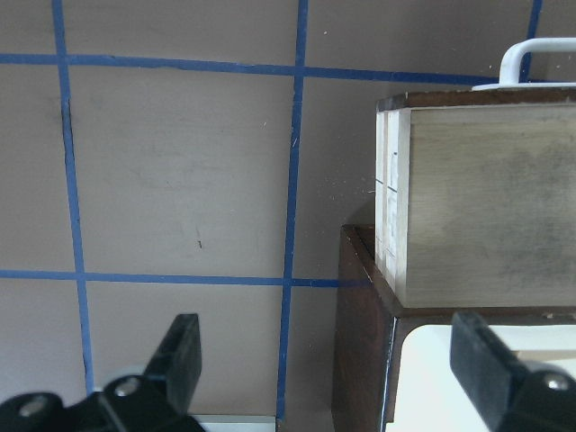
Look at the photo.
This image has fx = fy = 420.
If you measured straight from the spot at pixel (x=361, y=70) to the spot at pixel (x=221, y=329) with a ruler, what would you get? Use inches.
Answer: 13.2 inches or so.
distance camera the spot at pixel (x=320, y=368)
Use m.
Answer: I'd estimate 0.527 metres.
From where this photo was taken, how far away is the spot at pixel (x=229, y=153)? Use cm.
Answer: It's roughly 45.2 centimetres from the lens.
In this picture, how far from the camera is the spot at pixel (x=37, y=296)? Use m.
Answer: Around 0.485 metres.
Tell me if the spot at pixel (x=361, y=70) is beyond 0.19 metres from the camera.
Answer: Yes
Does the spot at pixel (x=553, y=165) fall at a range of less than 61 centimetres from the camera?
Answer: Yes
